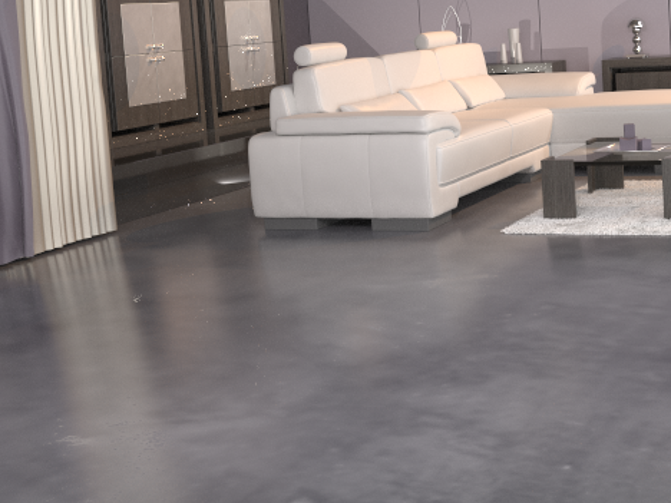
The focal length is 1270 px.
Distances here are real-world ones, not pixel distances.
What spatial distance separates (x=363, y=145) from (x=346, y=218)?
0.59 m

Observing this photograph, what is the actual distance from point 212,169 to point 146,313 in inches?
116

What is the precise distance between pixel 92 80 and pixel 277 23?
3.23 metres

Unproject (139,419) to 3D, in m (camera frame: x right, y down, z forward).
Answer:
(-0.49, 0.42, 3.31)

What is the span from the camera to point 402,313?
4.22 meters

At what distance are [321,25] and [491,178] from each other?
4.44 m

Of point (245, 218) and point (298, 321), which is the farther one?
point (245, 218)

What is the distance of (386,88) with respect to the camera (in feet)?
22.1

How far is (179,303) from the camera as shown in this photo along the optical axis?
464cm

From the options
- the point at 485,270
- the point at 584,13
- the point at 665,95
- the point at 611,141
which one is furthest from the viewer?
the point at 584,13

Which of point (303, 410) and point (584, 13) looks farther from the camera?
point (584, 13)

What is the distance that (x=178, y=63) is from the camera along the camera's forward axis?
808 cm

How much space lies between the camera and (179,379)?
144 inches

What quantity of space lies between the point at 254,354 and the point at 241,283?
3.54ft

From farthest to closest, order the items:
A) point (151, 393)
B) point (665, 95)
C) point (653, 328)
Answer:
1. point (665, 95)
2. point (653, 328)
3. point (151, 393)

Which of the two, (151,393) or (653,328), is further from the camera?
(653,328)

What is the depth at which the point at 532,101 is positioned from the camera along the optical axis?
7488 mm

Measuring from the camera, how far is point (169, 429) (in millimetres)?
3213

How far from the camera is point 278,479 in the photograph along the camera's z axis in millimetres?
2807

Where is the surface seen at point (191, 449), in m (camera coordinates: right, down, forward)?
(-0.34, 0.46, 3.05)

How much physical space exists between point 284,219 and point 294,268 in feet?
3.20

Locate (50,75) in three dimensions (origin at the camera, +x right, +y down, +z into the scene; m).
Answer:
(-1.30, -0.81, 5.87)

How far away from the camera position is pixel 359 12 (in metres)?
10.2
